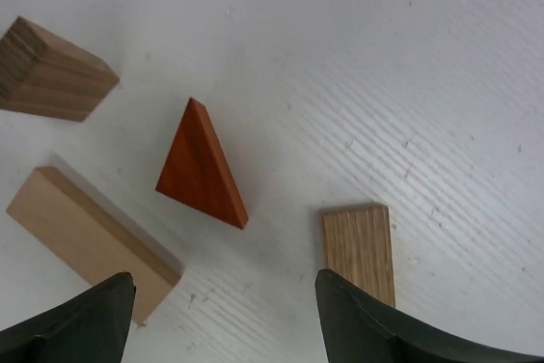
A pointer held at the orange triangle near (195, 178) should indicate the shorter tan rectangular wooden block near (49, 207). Which way in the image does it aim horizontally, left or right?
(A) left
(B) right
=> A
The short dark brown wooden block near (35, 72) would vanish from the frame earliest under a pan in which direction, right or left?
(A) right
(B) left
=> A
Counting items across the picture from one side, which side, right or left, should you count from for the orange triangle near (195, 178) to be counted before the short dark brown wooden block near (35, 72)?
(A) left
(B) right
=> B
If the gripper must move toward the shorter tan rectangular wooden block near (49, 207), should it shift left or right in the camera image?
(A) right
(B) left
=> B
